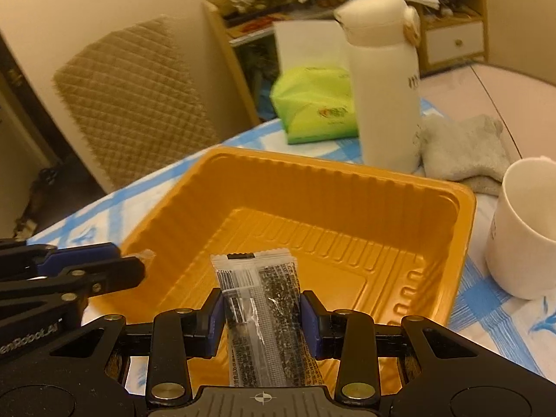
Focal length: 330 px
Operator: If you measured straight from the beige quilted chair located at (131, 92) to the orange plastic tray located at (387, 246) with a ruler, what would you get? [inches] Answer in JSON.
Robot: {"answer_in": 37.2}
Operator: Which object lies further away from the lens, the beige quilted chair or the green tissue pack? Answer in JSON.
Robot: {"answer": "beige quilted chair"}
